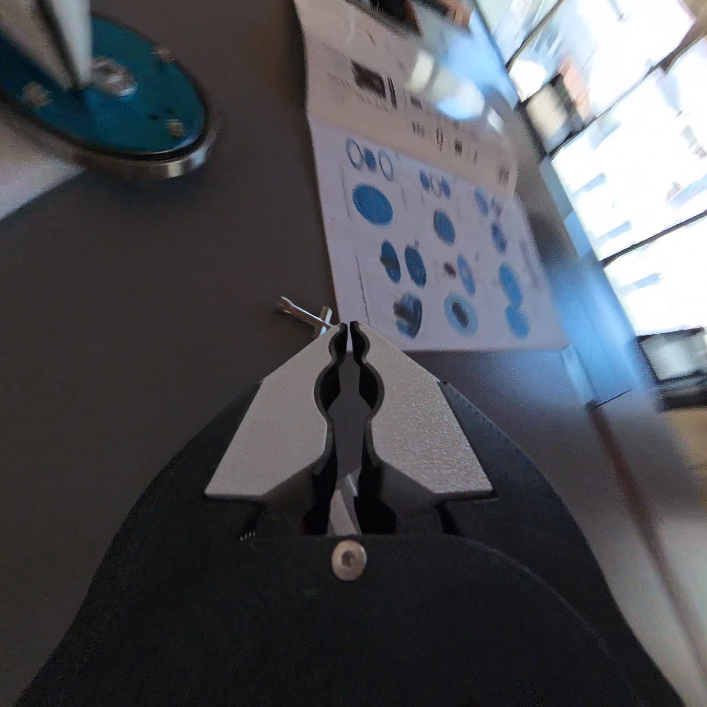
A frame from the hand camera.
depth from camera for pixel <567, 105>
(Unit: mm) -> About 1712 millimetres from the camera.
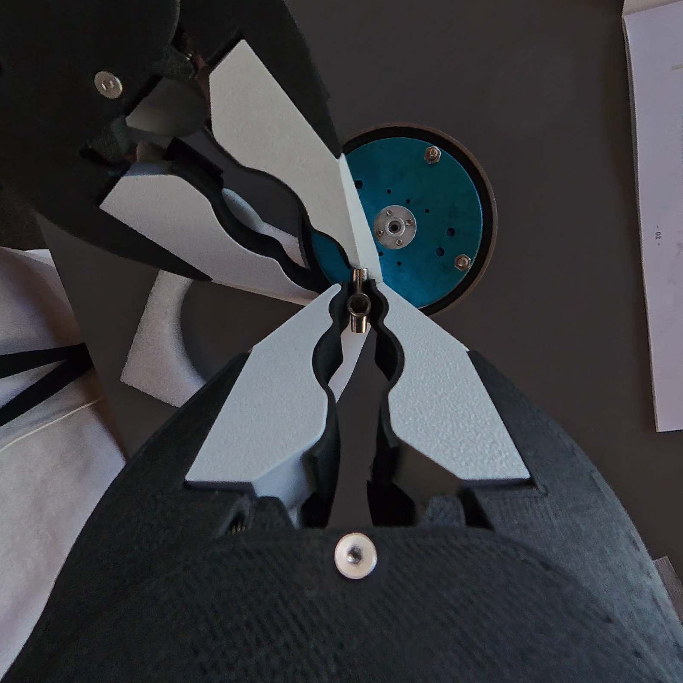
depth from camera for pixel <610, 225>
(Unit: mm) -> About 165 millimetres from the camera.
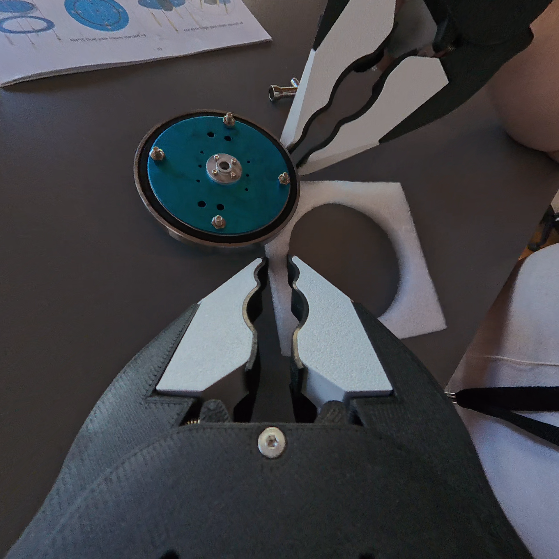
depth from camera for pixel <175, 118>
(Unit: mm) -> About 140 millimetres from the camera.
